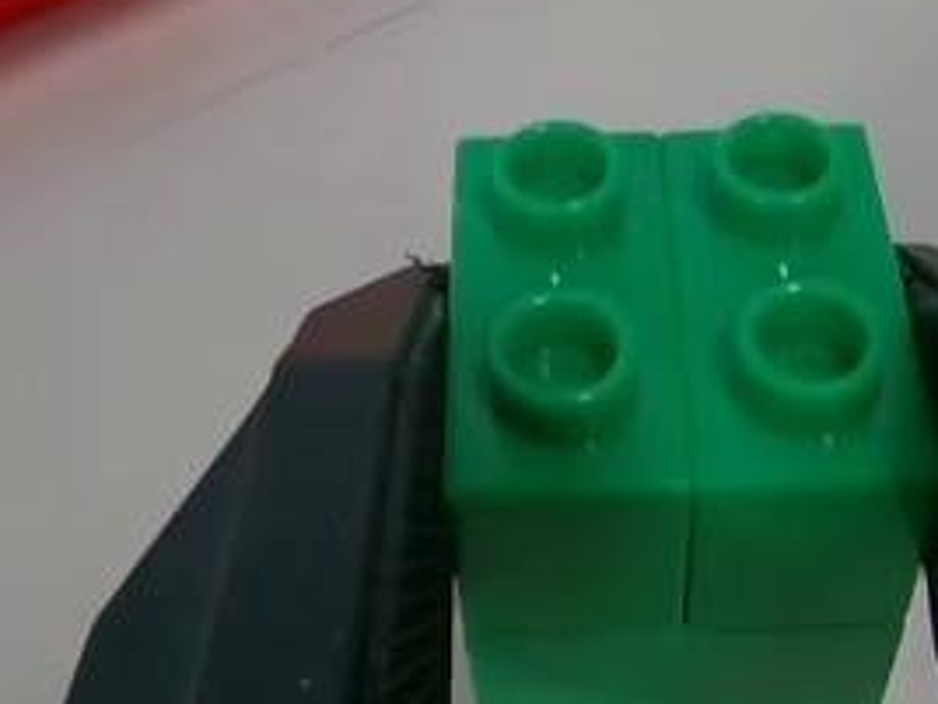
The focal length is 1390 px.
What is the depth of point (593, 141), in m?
0.096
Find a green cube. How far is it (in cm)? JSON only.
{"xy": [568, 408], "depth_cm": 8.1}
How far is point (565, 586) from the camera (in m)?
0.088
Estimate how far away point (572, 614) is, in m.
0.091
